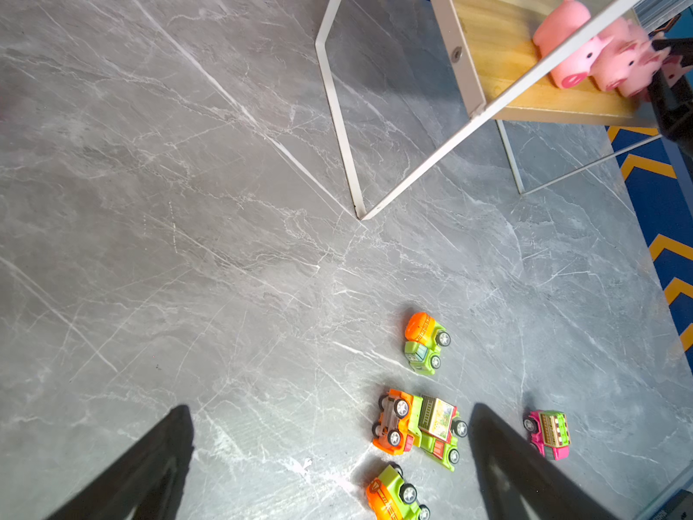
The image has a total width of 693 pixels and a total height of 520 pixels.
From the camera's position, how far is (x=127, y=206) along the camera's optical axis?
0.716 feet

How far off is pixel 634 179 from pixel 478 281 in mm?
550

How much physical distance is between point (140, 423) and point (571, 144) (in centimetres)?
71.3

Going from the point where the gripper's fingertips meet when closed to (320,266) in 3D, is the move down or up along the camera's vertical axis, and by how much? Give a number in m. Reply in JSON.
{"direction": "up", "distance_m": 0.043}

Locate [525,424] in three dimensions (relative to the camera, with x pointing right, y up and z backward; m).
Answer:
(0.204, -0.177, -0.347)

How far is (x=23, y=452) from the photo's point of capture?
0.553ft

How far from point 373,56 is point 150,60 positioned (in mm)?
254

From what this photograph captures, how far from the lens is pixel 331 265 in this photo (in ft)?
0.932

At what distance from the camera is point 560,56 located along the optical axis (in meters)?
0.155

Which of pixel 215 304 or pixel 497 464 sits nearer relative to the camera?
pixel 497 464

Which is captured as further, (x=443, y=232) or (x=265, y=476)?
(x=443, y=232)

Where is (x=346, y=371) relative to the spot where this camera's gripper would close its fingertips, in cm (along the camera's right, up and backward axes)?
(0.4, -4.6, -17.3)

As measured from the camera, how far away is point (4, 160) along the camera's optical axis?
19.1 centimetres

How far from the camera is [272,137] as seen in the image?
285 millimetres

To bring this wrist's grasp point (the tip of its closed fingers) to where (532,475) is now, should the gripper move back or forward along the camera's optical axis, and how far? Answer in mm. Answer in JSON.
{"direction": "back", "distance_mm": 24}

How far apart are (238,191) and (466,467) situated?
0.339 meters

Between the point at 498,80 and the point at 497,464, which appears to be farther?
the point at 498,80

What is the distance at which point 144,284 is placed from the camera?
213 mm

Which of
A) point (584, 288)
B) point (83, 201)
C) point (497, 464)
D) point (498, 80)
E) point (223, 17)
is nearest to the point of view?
point (497, 464)

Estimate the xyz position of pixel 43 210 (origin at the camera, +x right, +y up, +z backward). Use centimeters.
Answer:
(-21.5, 3.3, -19.5)

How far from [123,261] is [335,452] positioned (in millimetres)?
222

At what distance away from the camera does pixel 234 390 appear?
0.225 metres

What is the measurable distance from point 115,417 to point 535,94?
1.147 ft

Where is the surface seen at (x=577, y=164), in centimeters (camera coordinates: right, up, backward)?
(40.9, 16.0, -53.6)

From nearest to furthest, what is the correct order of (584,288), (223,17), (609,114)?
(609,114)
(223,17)
(584,288)

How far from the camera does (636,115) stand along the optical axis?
26.0 centimetres

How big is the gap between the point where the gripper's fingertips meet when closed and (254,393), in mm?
161
